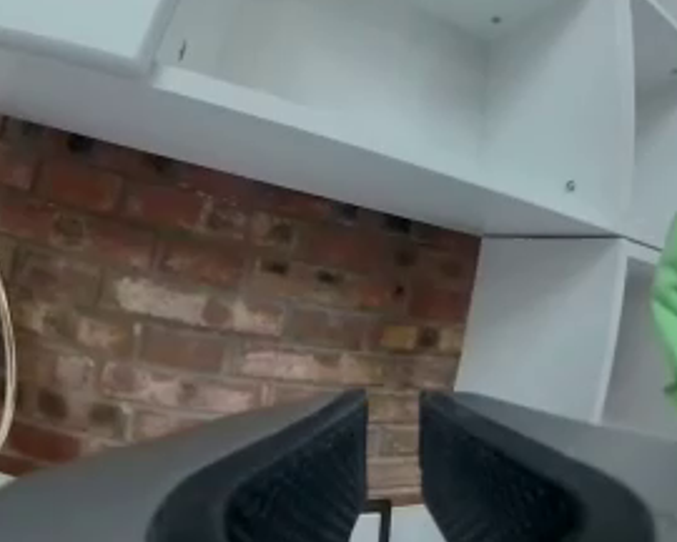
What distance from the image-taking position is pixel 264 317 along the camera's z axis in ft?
1.744

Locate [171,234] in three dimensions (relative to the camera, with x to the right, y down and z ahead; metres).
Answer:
(-0.220, -0.043, 0.486)

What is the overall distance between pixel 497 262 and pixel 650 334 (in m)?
0.299

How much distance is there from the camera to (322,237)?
0.541 m

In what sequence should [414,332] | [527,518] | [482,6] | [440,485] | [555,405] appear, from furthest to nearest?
[414,332] → [482,6] → [555,405] → [440,485] → [527,518]

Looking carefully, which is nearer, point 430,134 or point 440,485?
point 440,485

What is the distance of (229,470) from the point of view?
7.1cm

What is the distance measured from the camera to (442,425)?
10.3cm

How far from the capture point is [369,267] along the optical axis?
566 millimetres

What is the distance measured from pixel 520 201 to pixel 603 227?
0.107 metres

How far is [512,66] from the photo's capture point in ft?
1.517

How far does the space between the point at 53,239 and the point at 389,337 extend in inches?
19.29

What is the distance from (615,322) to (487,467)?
330mm

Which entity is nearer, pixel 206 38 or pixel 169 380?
pixel 206 38

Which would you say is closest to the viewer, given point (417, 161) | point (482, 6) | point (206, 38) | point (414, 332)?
point (417, 161)

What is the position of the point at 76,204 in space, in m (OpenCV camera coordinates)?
(-0.343, -0.075, 0.448)

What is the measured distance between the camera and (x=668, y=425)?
43.5 centimetres

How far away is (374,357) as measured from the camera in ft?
1.914

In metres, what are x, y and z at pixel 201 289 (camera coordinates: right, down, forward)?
(-0.182, 0.028, 0.505)

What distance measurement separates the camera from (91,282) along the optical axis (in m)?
0.465

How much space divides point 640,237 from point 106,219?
631 millimetres

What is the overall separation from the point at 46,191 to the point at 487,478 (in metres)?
0.564
